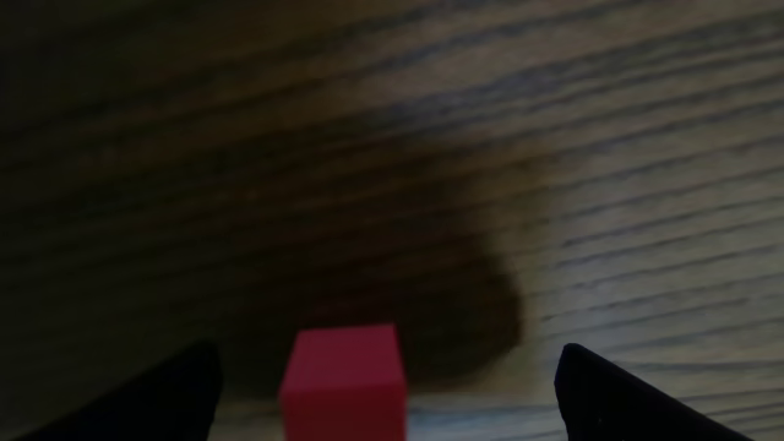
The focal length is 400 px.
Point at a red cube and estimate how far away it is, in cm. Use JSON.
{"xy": [343, 382], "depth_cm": 8.0}
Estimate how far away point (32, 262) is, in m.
0.10
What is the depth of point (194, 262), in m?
0.10
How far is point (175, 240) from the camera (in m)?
0.10
